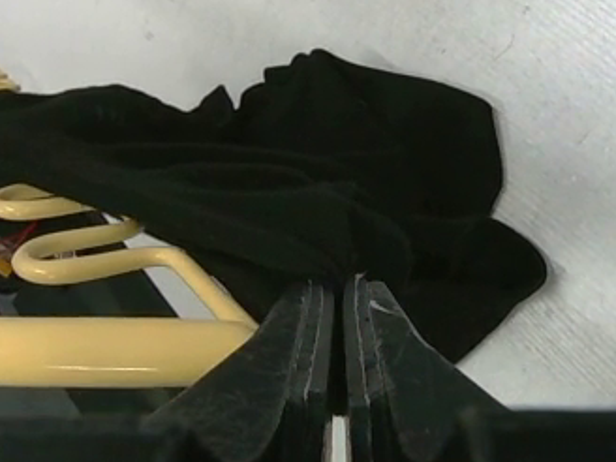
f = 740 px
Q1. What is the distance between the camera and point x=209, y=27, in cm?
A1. About 54.2 centimeters from the camera.

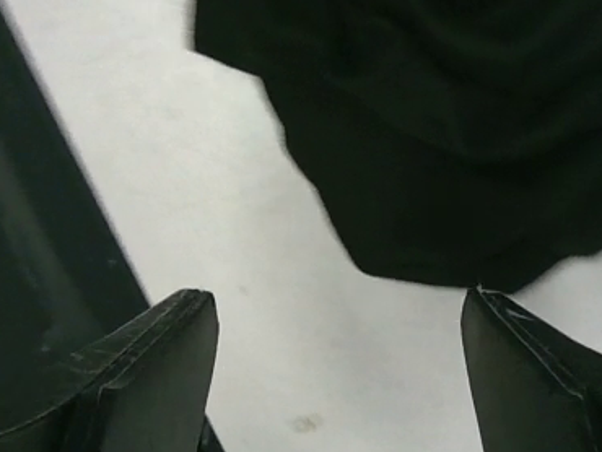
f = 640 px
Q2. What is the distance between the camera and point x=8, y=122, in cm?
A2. About 35.4 centimeters from the camera.

